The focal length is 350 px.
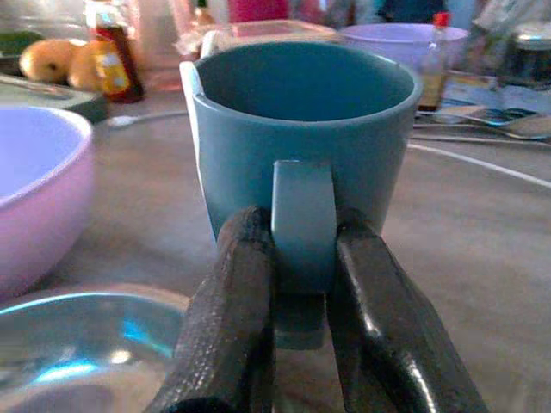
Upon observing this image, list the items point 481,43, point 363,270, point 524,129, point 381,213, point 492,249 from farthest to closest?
point 481,43
point 524,129
point 492,249
point 381,213
point 363,270

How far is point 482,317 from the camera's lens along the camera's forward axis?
0.143 metres

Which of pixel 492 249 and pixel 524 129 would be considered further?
pixel 524 129

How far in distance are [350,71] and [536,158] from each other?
0.651 ft

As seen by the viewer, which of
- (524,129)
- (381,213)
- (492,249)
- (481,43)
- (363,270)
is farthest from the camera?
(481,43)

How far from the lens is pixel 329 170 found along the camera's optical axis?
0.281 feet

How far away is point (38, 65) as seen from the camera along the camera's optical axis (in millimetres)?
432

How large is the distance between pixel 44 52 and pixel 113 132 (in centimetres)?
20.1

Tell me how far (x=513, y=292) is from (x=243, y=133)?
0.470 ft

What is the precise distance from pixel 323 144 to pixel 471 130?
27.7 centimetres

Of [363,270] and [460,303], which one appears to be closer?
[363,270]

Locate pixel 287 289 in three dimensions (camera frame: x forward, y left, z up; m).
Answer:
(0.075, -0.003, -0.019)

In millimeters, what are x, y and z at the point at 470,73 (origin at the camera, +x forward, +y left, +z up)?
(410, -230, 152)

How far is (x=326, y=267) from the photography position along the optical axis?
73 millimetres

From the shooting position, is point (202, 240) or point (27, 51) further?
point (27, 51)

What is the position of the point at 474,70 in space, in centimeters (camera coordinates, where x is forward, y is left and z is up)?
(42.0, -24.1, 15.9)

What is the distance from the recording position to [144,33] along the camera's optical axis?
0.416 metres

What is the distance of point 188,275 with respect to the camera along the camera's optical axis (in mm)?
168

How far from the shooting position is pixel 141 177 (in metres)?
0.260

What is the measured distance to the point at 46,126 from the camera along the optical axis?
19.9 centimetres

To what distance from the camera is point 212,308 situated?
0.190 feet

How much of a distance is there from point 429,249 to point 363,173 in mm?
103
